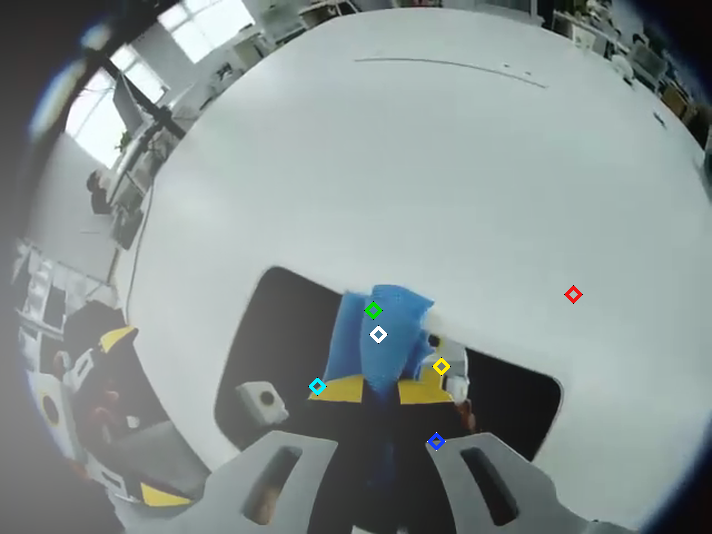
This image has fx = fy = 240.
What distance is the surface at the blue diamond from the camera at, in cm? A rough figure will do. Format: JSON {"answer_cm": 6}
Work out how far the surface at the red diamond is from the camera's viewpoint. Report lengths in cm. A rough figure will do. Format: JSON {"answer_cm": 12}
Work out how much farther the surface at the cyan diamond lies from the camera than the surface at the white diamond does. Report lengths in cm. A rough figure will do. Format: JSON {"answer_cm": 3}
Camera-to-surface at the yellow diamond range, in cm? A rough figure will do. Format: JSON {"answer_cm": 12}
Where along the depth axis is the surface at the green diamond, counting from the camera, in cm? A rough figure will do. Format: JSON {"answer_cm": 11}
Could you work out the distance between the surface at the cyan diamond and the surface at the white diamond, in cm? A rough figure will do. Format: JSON {"answer_cm": 7}
